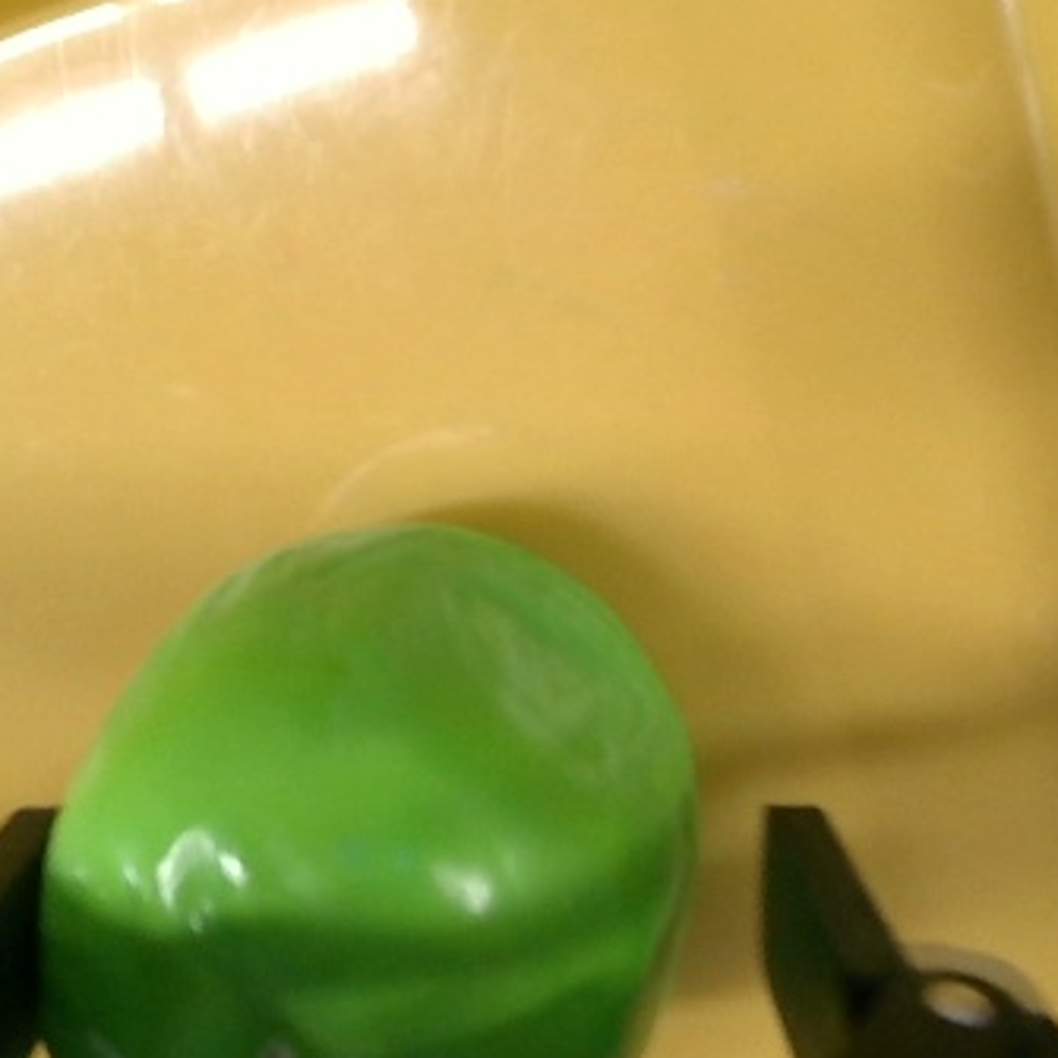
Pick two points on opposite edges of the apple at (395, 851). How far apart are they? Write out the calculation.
True size ≈ 7.1 cm
Edge pixels: (48, 851), (693, 851)
Size in pixels = 693 − 48 = 645 px
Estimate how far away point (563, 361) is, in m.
0.159
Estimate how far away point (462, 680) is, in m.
0.128
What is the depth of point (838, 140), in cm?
14.7
